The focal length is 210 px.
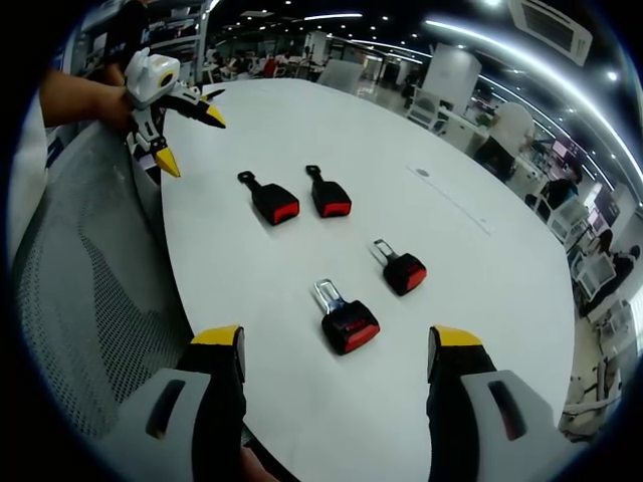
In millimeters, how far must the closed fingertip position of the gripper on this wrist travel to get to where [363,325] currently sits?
93

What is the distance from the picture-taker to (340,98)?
41.67 inches

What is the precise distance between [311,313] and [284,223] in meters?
0.151

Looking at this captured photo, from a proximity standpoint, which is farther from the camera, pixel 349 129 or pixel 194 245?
pixel 349 129

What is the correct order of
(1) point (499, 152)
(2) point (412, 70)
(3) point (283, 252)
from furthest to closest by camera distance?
(2) point (412, 70)
(1) point (499, 152)
(3) point (283, 252)

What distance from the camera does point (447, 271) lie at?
0.332 meters

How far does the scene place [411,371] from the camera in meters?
0.206

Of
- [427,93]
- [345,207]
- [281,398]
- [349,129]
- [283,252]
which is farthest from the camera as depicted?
[427,93]

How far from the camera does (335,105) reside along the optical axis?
89.9 cm

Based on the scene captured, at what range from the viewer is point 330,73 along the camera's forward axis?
1536 mm

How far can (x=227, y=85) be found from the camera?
1021 mm

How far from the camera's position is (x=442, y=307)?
27.7 cm

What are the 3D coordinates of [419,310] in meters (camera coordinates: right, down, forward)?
(0.127, 0.096, 0.267)

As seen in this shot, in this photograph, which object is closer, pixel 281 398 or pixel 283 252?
pixel 281 398

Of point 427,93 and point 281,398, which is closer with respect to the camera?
point 281,398

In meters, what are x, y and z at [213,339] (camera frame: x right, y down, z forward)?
(-0.054, 0.047, 0.083)

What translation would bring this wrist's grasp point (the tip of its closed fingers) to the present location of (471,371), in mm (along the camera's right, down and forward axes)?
(52, -11, -68)

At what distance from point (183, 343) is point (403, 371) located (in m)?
0.253

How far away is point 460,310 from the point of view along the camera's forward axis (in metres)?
0.279

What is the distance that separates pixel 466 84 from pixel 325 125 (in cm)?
549.1

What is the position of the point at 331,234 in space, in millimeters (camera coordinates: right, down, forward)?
(5, -11, 332)

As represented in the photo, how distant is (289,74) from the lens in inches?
132.79

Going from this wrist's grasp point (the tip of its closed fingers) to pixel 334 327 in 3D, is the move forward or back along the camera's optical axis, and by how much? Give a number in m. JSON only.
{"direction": "forward", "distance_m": 0.080}

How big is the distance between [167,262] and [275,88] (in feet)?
4.109

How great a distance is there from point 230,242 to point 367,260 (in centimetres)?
20.0

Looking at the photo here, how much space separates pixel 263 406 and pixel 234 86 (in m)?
1.549

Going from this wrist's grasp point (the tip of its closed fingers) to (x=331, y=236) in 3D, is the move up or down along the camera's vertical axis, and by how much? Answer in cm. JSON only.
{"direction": "up", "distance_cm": 7.0}
